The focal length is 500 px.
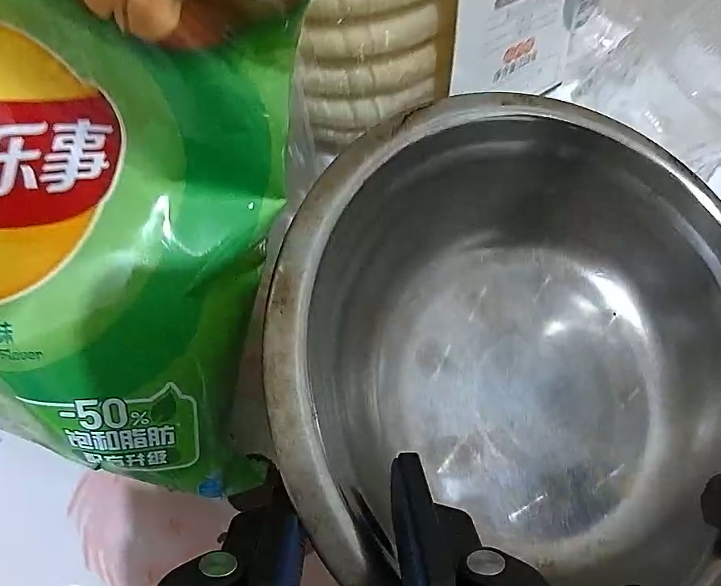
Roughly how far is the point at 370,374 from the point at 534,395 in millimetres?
57

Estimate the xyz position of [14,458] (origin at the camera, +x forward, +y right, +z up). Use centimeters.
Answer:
(15.1, -13.5, -6.1)

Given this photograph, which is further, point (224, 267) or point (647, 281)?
point (647, 281)

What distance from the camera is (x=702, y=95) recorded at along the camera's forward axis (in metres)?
0.142

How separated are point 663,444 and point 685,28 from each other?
15.2cm

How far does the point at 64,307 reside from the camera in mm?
90

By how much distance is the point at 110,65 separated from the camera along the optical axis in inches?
2.83

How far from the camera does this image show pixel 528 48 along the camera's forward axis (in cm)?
17.1

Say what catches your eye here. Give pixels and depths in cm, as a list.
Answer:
- green chip bag [68, 163]: 8.3 cm
- steel bowl [544, 324]: 16.6 cm

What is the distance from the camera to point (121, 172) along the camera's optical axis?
8.9 cm

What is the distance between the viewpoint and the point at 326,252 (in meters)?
0.121

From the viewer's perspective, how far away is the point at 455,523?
0.086 m

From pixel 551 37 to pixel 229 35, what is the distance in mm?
157

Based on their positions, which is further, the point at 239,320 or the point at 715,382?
the point at 715,382

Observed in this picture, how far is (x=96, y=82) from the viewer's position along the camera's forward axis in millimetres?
75

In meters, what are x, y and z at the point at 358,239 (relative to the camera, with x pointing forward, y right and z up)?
(0.135, -0.001, 0.015)

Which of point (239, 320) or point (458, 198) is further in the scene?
point (458, 198)

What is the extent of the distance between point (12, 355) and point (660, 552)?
19.5cm
